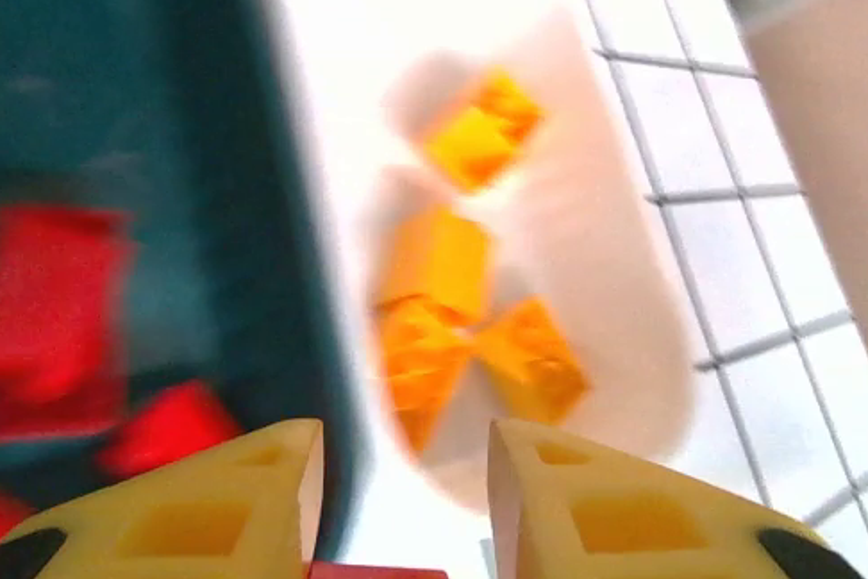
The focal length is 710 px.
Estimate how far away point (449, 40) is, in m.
0.36
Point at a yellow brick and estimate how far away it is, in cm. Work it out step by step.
Position in the image: (531, 363)
Edges: (502, 318), (562, 417)
Size in the image = √((562 − 502)² + (417 − 318)²) = 116 px
Physical size ≈ 4.8 cm
Depth = focal length × physical size / size in the image = 710 × 4.8 / 116 = 29.4 cm
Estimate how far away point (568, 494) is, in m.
0.07
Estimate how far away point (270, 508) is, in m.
0.07
